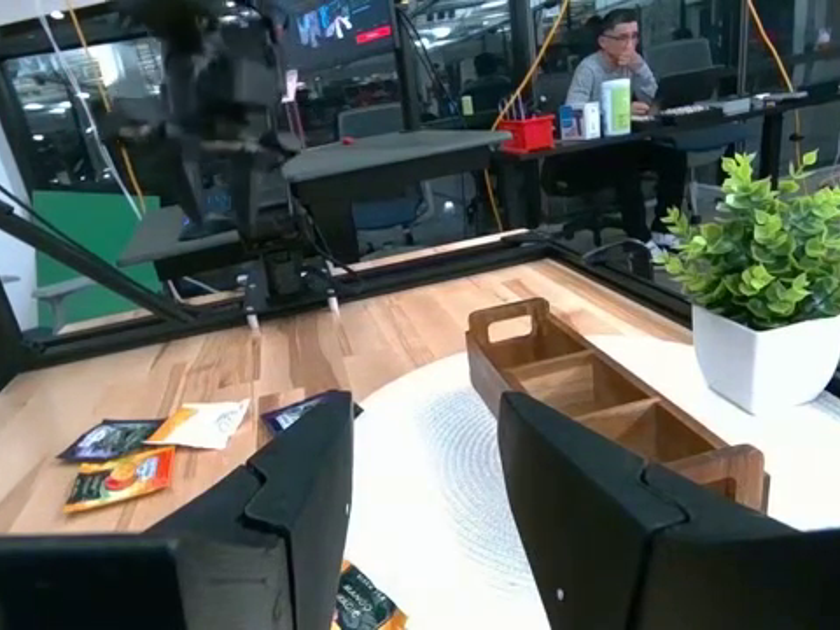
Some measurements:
Query: How far to the left or right of where the gripper is pointing is the small green potted plant?
Options: right by 22.9 cm | left by 22.9 cm
Result: right by 22.9 cm
Query: What is the depth gap between the gripper fingertips and the small green potted plant, along the approach direction only?
Options: 14.5 cm | 71.9 cm | 42.2 cm | 24.7 cm
Result: 24.7 cm
